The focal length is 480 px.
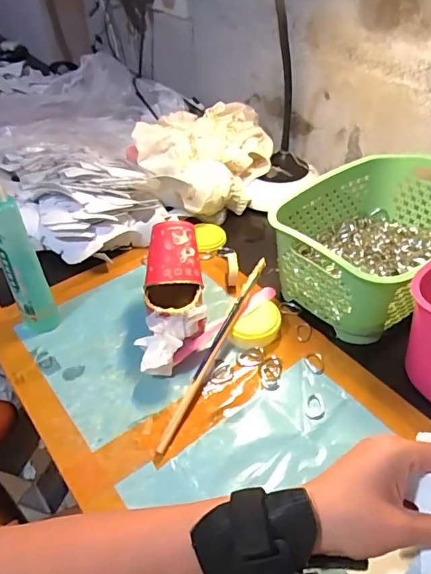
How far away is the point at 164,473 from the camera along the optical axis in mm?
463

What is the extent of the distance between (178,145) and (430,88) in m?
0.362

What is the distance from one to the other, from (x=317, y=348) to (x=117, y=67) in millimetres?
680

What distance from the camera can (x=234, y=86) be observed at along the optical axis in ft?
3.125

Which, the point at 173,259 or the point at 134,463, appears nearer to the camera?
the point at 134,463

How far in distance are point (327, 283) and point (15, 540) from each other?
37.3 cm

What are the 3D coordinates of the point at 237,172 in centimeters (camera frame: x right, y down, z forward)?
(3.7, -19.0, 78.5)

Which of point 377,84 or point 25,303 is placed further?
point 377,84

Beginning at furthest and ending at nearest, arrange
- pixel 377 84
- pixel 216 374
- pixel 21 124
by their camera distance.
pixel 21 124 → pixel 377 84 → pixel 216 374

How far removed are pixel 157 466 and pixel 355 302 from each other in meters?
0.268

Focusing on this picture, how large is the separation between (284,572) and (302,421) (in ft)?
0.646

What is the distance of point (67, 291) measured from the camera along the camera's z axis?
2.151ft

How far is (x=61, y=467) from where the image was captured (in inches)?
18.27

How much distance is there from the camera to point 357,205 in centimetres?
70.4

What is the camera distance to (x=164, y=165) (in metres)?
0.733

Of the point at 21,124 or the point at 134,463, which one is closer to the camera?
the point at 134,463

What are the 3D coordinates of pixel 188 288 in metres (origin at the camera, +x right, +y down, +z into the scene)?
(-0.030, 0.001, 0.547)

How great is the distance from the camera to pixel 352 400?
51.6cm

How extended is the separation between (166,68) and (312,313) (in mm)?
754

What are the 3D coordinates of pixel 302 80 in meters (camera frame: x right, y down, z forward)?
(0.145, -0.342, 0.778)

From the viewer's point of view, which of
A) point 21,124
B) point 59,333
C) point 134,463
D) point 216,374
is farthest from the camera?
point 21,124

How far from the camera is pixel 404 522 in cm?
30.6

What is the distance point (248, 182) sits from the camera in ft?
2.610
